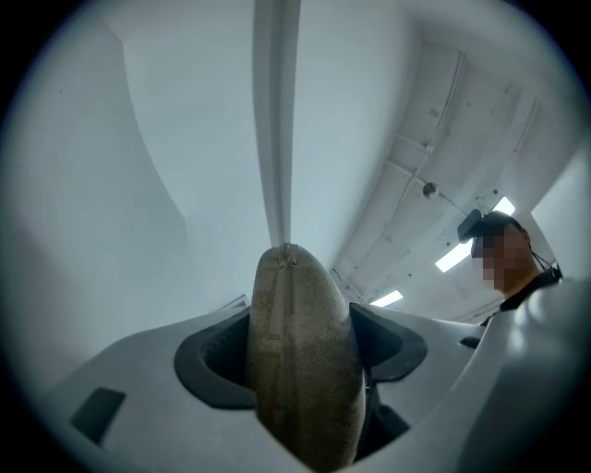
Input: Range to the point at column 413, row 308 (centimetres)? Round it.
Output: Approximately 269 cm.
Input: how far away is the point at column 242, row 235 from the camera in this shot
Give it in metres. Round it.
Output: Depth: 1.23 m.
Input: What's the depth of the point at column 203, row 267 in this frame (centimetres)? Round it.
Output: Looks like 118 cm.
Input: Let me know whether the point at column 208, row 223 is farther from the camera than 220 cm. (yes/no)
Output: No
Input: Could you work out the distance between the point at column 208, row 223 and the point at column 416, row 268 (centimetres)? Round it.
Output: Best guess: 347 cm.
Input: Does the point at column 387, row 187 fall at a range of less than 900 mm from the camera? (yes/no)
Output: No
